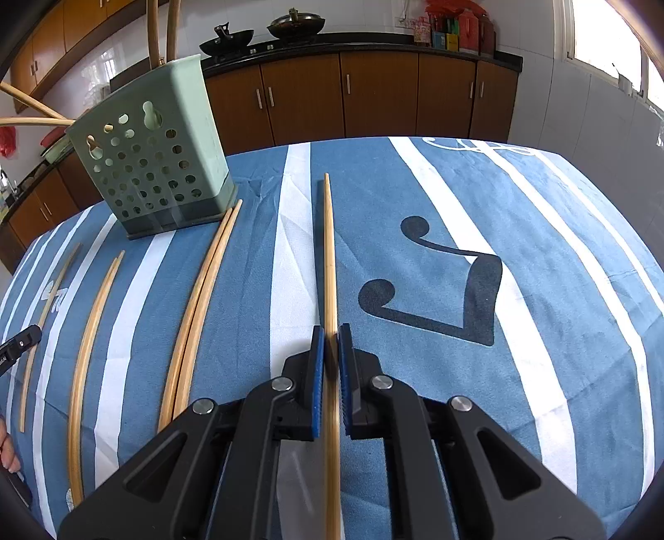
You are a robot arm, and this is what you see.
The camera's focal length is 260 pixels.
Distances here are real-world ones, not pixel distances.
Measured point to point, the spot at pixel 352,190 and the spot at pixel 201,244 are 0.139 meters apart.
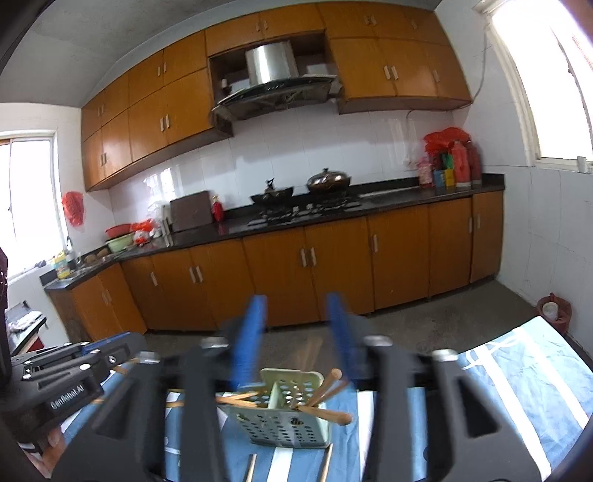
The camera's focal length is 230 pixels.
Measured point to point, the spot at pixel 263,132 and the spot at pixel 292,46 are 0.799 meters apart.
